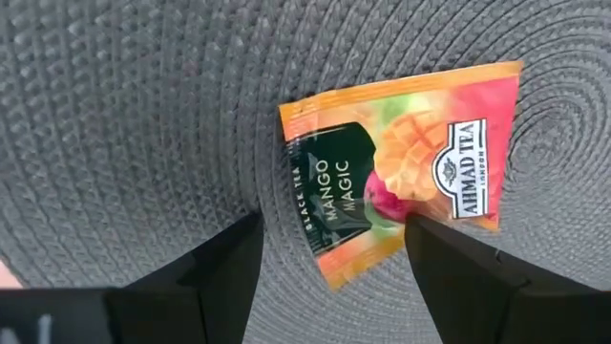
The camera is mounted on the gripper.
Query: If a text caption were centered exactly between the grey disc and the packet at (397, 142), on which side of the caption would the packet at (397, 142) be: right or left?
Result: right
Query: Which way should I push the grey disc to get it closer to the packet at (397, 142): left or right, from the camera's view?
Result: right
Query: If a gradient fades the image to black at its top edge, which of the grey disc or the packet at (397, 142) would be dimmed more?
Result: the grey disc
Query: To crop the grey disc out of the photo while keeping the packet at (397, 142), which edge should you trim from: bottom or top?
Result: top
